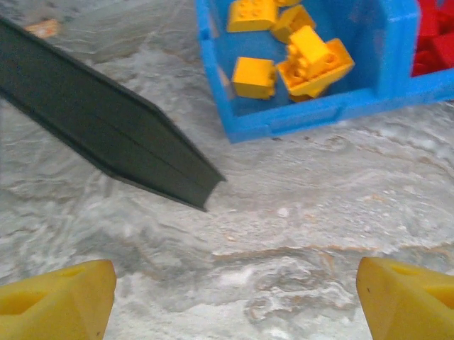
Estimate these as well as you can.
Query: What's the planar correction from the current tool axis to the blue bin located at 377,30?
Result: right 11.5cm / up 7.8cm
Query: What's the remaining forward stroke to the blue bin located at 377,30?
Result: ~18.0cm
